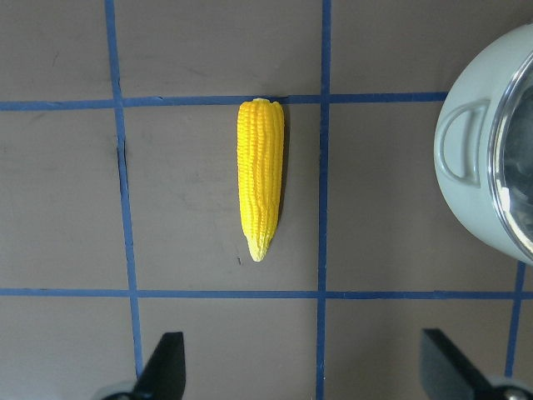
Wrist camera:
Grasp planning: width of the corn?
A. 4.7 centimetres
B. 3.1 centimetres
A
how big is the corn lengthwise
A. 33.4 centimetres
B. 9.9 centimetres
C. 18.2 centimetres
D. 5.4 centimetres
C
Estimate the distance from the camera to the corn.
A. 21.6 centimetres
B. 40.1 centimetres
B
